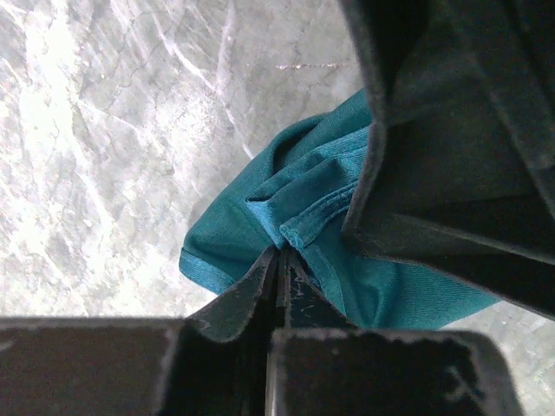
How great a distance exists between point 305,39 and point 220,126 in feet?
0.145

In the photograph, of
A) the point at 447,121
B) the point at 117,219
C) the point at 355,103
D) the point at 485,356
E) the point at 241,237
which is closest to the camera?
the point at 485,356

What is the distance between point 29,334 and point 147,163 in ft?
0.430

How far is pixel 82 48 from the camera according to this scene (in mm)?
147

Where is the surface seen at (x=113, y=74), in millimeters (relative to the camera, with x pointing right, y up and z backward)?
(-64, 52, -148)

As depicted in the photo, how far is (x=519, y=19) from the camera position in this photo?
0.034 metres

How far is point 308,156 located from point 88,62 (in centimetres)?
9.4

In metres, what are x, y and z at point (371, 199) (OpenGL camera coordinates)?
(0.025, 0.002, -0.098)

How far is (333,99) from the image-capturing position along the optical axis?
0.428 ft

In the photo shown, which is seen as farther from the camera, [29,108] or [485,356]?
[29,108]

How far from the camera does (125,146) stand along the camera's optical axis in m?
0.158

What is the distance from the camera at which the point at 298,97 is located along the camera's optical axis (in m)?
0.133

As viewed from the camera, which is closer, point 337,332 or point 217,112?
point 337,332

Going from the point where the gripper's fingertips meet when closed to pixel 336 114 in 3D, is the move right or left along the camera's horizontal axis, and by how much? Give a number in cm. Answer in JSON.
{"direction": "right", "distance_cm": 1.9}

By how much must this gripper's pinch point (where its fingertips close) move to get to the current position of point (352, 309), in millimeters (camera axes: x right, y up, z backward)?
(25, -17, 20)

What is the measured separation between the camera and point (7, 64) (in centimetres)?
15.8

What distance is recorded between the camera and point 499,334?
14.6 centimetres

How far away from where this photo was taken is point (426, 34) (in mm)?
50

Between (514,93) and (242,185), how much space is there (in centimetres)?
10.8

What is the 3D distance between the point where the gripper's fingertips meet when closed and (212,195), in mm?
37

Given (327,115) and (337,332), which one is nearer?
(337,332)

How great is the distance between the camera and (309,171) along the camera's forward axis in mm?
129

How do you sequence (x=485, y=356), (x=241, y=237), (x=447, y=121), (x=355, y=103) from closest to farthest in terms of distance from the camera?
(x=485, y=356), (x=447, y=121), (x=355, y=103), (x=241, y=237)

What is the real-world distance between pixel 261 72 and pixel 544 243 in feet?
0.337

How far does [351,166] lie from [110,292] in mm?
137

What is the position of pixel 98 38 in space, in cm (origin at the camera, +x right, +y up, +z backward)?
(-6.7, 6.4, -14.4)

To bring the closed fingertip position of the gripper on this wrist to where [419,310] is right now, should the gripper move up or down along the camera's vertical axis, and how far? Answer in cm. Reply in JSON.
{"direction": "down", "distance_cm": 1.8}
